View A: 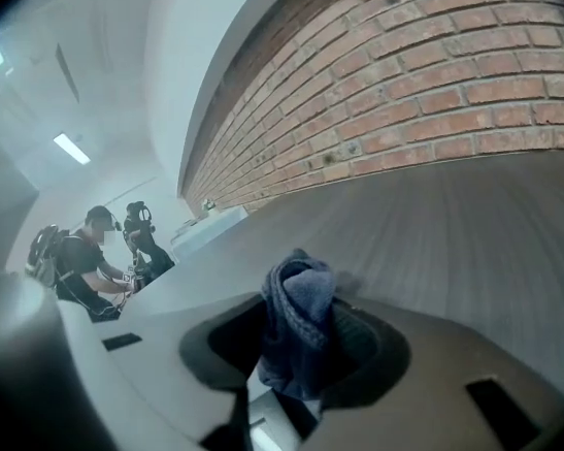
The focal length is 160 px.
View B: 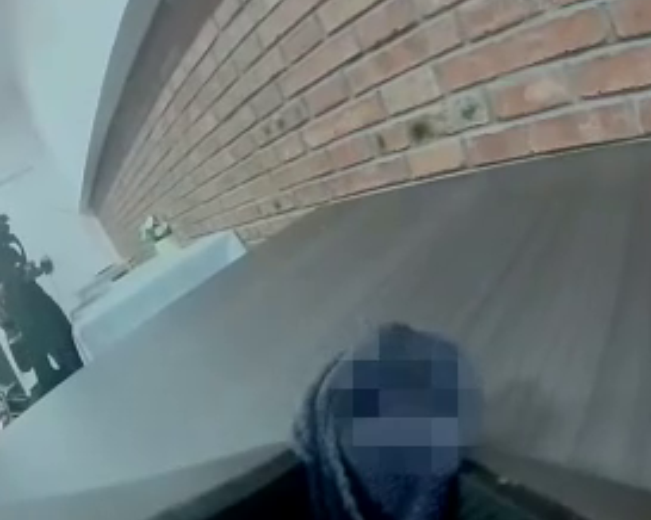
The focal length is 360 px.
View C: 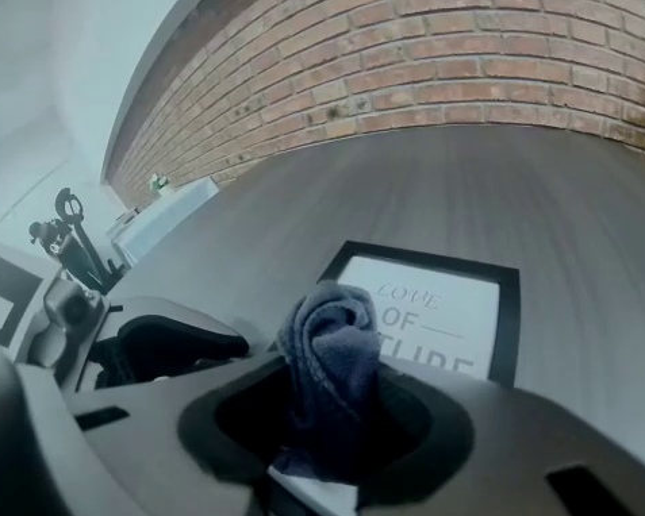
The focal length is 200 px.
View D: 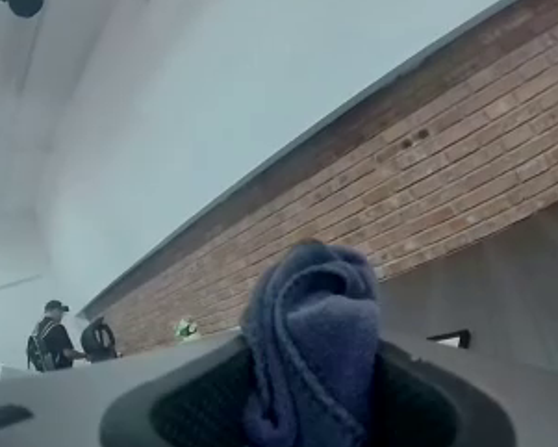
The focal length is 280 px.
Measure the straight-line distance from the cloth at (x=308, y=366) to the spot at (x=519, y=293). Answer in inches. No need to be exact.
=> The 3D distance between the cloth at (x=308, y=366) and the spot at (x=519, y=293) comes to 26 in.
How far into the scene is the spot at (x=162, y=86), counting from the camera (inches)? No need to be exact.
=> The depth of the spot at (x=162, y=86) is 52 in.
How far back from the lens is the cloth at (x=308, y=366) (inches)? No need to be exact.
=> The cloth at (x=308, y=366) lies at roughly 4 in from the camera.
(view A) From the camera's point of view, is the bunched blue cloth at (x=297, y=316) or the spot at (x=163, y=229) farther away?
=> Out of the spot at (x=163, y=229) and the bunched blue cloth at (x=297, y=316), the one further from the camera is the spot at (x=163, y=229).
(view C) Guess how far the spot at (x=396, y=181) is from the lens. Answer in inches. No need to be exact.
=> Looking through the camera, the spot at (x=396, y=181) is about 11 in away.
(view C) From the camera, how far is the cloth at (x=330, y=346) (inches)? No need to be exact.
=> The scene depth at the cloth at (x=330, y=346) is 4 in.
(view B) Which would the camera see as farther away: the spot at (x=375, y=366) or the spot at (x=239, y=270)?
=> Ranking the spot at (x=375, y=366) and the spot at (x=239, y=270) by depth, the farther comes out as the spot at (x=239, y=270).
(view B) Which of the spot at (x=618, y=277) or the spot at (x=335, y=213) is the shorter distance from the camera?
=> Weighing the spot at (x=618, y=277) against the spot at (x=335, y=213) for camera distance, the nearer is the spot at (x=618, y=277).
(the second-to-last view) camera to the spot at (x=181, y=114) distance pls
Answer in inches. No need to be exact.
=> The scene depth at the spot at (x=181, y=114) is 31 in.
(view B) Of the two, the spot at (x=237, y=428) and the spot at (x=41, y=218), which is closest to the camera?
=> Of the spot at (x=237, y=428) and the spot at (x=41, y=218), the lower depth value goes to the spot at (x=237, y=428).
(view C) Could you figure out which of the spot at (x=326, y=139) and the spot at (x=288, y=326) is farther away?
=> Between the spot at (x=326, y=139) and the spot at (x=288, y=326), the object deeper in the scene is the spot at (x=326, y=139).
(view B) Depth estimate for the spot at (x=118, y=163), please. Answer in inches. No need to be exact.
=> The camera sees the spot at (x=118, y=163) at a depth of 77 in.
